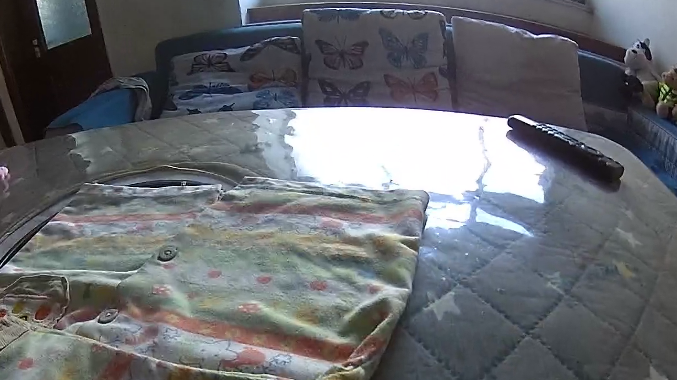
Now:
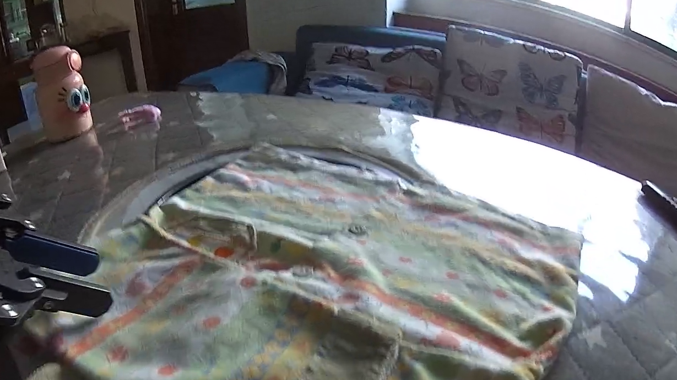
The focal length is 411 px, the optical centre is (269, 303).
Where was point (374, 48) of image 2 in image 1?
[232, 49]
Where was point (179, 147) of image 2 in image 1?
[19, 205]
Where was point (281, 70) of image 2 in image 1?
[144, 92]
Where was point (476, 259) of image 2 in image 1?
[293, 253]
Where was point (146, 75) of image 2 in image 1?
[20, 125]
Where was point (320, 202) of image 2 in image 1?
[137, 232]
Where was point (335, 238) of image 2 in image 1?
[143, 270]
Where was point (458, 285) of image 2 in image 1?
[269, 289]
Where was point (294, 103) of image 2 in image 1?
[133, 129]
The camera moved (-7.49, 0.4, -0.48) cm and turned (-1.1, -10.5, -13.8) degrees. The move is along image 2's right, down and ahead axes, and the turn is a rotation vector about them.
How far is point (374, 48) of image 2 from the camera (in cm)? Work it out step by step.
Same point in image 1: (232, 49)
Lens distortion: too large to triangulate
Depth by eye ≈ 153.7 cm
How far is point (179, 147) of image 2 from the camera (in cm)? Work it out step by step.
Same point in image 1: (19, 205)
Lens distortion: too large to triangulate
Depth by eye ≈ 46.5 cm
